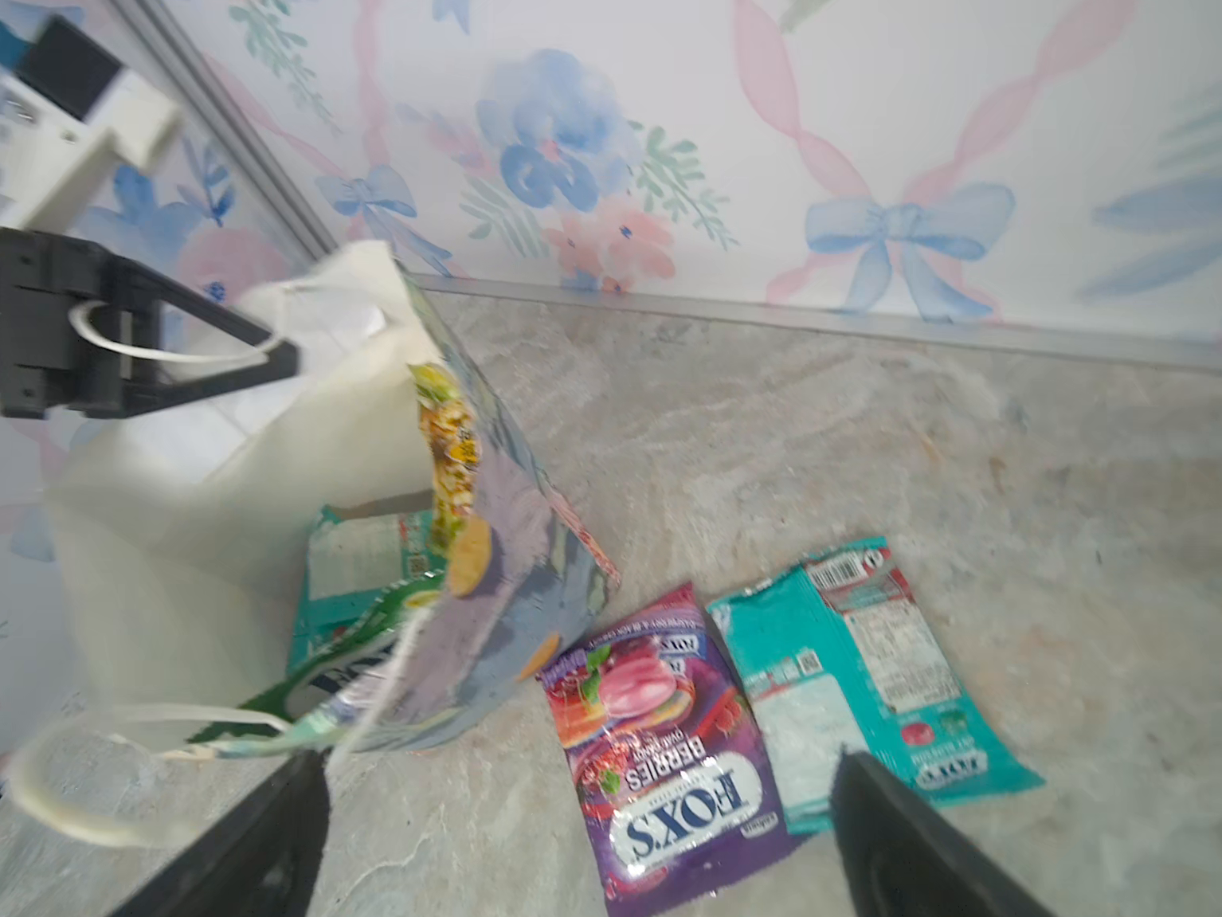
Prompt: Jaw opening for the purple packet at <647, 703>? I need it in cm. No need to be exact.
Response: 12 cm

Prompt: Give an estimate of the distance between the teal packet at <848, 679> and the purple packet at <647, 703>. I need it in cm. No need to be exact.
Response: 13 cm

Prompt: Compute the depth of the purple packet at <647, 703> in camera coordinates. I need it in cm. No need to be exact.
Response: 36 cm

Prompt: Is it the bag at <185, 513> or the teal packet at <848, 679> that's farther from the camera?
Response: The teal packet

